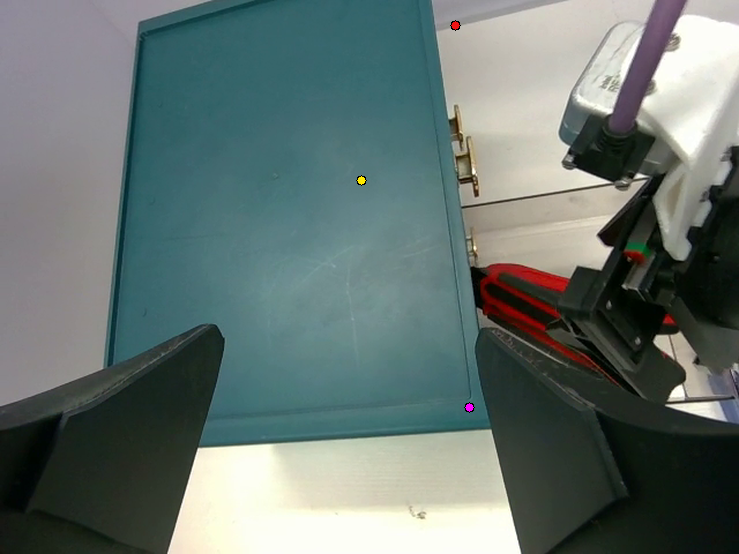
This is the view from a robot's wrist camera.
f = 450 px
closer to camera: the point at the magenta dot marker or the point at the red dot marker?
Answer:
the point at the magenta dot marker
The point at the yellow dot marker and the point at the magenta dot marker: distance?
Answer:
146 millimetres
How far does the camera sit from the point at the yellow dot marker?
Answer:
277 millimetres
